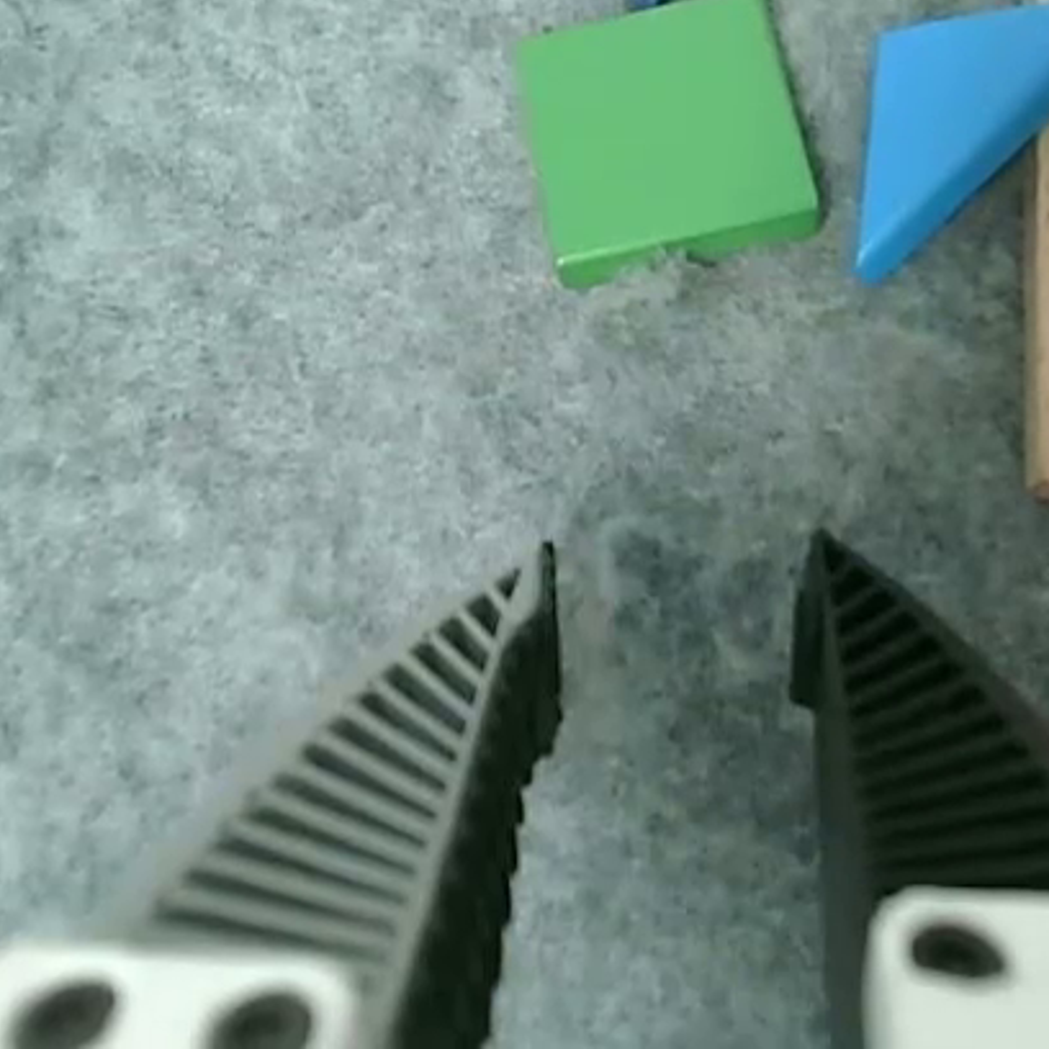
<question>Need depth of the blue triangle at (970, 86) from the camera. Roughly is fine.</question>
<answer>15 cm from the camera.</answer>
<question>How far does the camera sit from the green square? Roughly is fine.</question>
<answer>About 15 cm from the camera.</answer>
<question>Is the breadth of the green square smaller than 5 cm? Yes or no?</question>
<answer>yes</answer>
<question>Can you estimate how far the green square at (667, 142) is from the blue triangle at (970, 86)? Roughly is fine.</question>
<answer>4 cm</answer>
